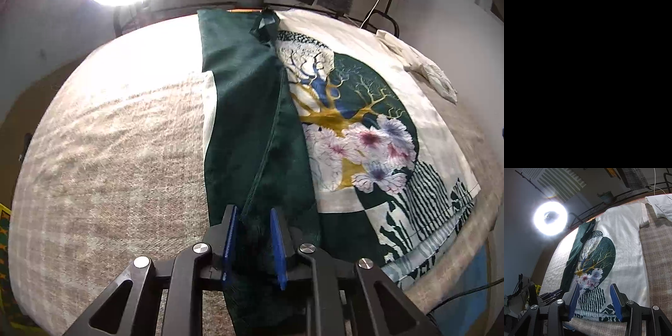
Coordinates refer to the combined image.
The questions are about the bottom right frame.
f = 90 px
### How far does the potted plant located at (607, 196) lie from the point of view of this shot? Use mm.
It's about 799 mm away.

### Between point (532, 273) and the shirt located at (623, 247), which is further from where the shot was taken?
Point (532, 273) lies farther out.

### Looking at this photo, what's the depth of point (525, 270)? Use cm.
Estimated at 214.9 cm.

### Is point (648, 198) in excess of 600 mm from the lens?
No

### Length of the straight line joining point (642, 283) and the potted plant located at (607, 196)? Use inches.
They're about 36.1 in apart.

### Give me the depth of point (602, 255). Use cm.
Roughly 32.6 cm.

